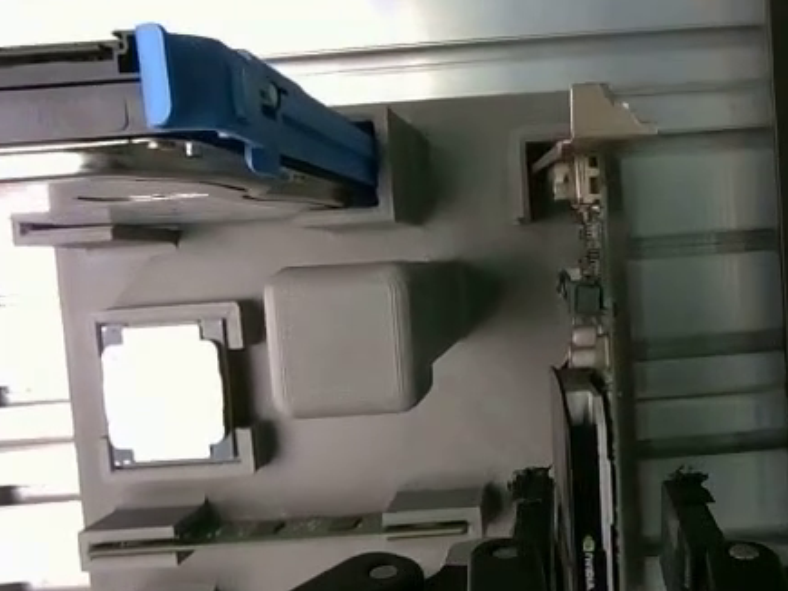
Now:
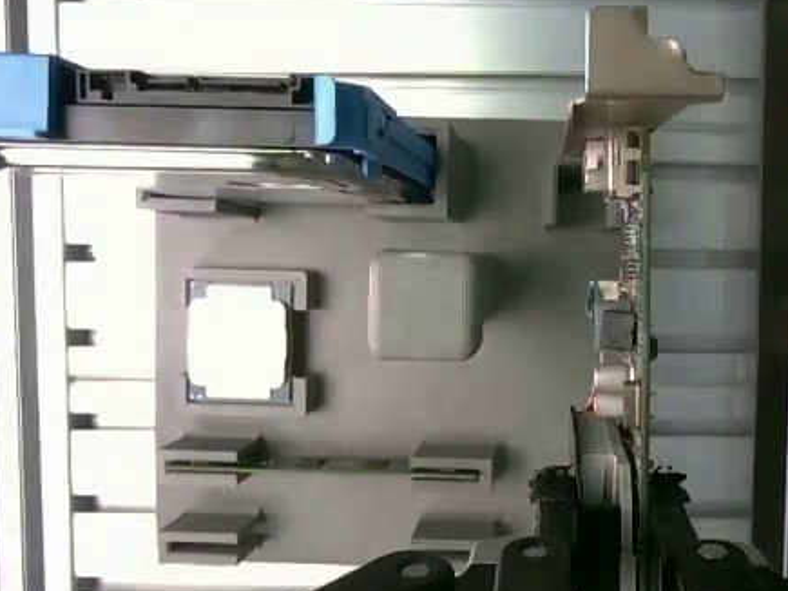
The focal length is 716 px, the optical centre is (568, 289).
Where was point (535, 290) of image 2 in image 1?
[516, 299]
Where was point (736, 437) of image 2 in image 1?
[769, 451]
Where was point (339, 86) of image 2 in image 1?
[175, 41]
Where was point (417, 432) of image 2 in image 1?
[391, 480]
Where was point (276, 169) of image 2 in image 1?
[126, 171]
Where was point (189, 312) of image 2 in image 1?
[103, 363]
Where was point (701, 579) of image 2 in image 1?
on the gripper
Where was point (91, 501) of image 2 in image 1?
[20, 588]
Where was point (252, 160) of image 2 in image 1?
[82, 159]
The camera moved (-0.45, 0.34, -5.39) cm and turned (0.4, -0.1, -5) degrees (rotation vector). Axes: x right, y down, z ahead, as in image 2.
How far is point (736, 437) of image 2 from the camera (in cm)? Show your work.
In image 1: (769, 451)
Lens distortion: small
Corrected for the turn = (769, 451) rotated by (-0.4, 0.1, 5) degrees = (756, 473)
Parallax in y = 473 - 437 = 36 px
Pixels from centre = 473 - 289 = 184 px
Depth = (focal length * move down - pixels from centre * move ahead) / parallax = (716 * 0.34 - 184 * (-5.39)) / 36 = (243.44 - (-991.76)) / 36 = 1235.2 / 36 = 34.3 cm
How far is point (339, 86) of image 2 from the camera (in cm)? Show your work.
In image 1: (175, 41)
Lens distortion: small
Corrected for the turn = (175, 41) rotated by (-0.4, 0.1, 5) degrees = (200, 14)
Parallax in x = 200 - 339 = -139 px
Pixels from centre = 200 - 568 = -368 px
Depth = (focal length * move right - pixels from centre * move ahead) / parallax = (716 * (-0.45) - (-368) * (-5.39)) / (-139) = (-322.2 - 1983.52) / (-139) = -2305.72 / (-139) = 16.6 cm
